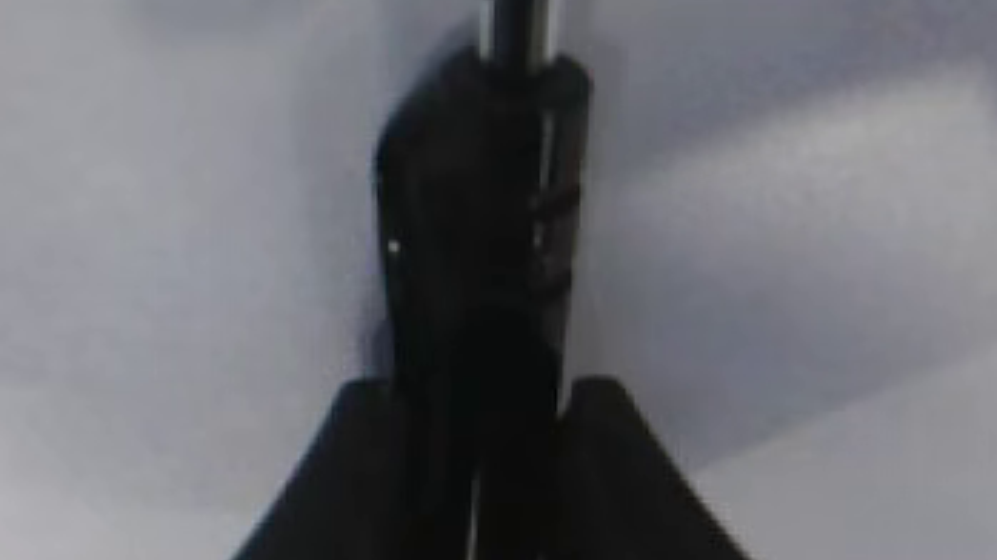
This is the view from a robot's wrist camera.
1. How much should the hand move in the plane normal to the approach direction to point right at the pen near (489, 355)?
right 0.001 metres / up 0.013 metres
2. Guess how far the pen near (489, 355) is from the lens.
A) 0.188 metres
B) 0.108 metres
B) 0.108 metres
